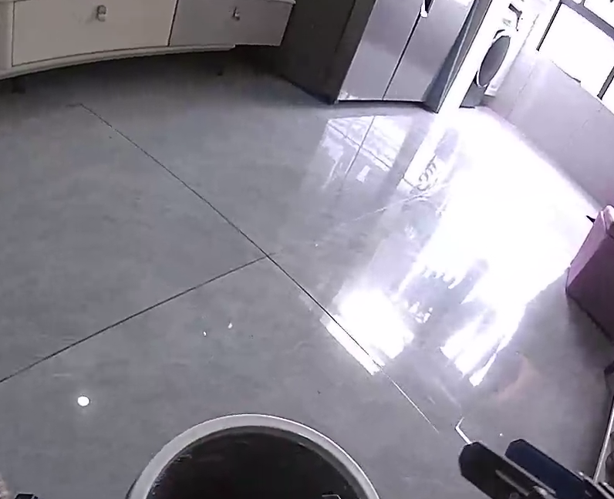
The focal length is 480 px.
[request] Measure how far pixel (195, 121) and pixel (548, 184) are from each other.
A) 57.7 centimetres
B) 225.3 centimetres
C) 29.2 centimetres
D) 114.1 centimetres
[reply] B
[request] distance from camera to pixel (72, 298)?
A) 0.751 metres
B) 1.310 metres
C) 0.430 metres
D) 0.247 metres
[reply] A
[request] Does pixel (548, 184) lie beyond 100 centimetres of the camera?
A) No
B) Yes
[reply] B
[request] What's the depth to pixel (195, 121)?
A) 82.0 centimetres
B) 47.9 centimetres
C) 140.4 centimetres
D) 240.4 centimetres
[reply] C
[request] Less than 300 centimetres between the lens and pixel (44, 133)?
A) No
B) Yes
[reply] B
